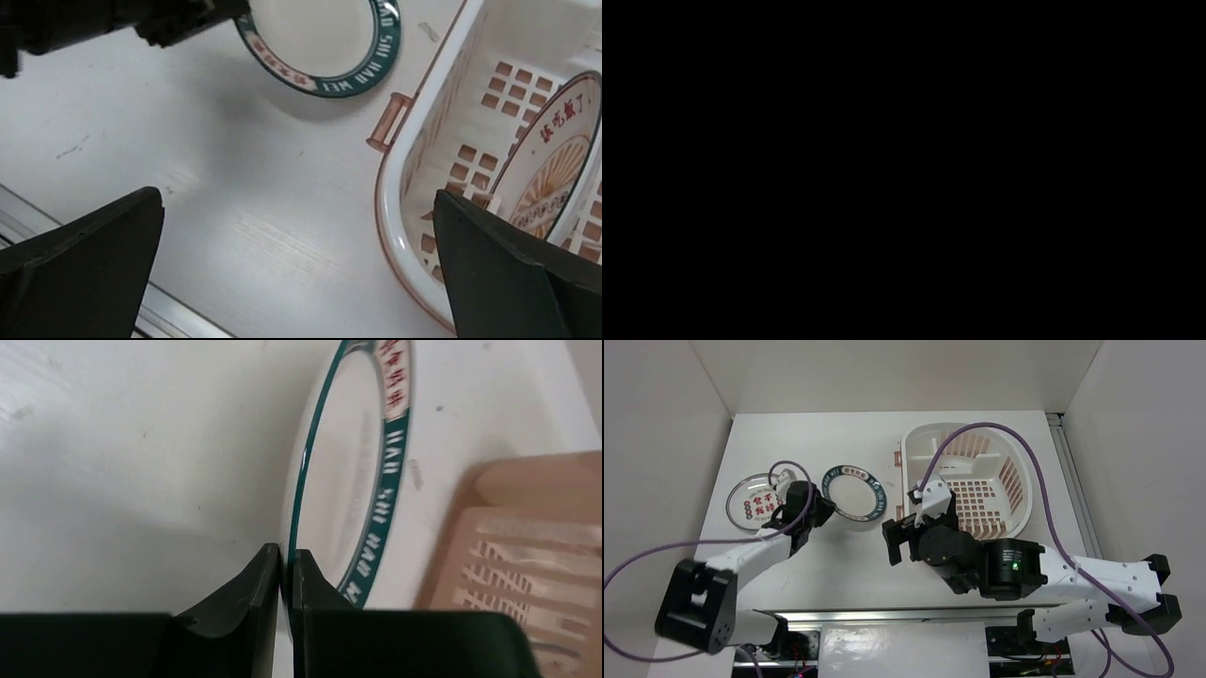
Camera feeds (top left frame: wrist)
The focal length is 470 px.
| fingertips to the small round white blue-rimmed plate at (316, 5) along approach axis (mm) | 362 |
